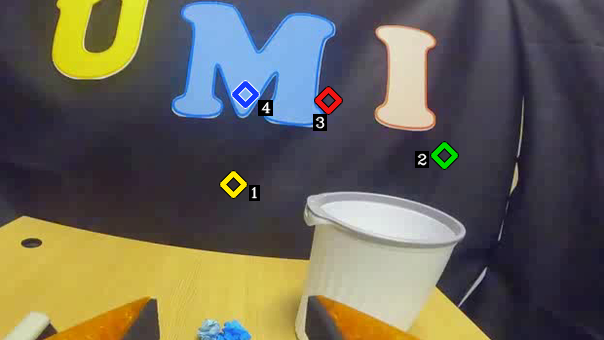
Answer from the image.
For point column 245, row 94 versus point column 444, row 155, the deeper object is point column 444, row 155.
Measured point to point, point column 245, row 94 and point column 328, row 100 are 15 centimetres apart.
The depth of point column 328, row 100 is 55 centimetres.
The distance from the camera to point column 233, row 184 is 56 centimetres.
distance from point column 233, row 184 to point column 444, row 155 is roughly 44 centimetres
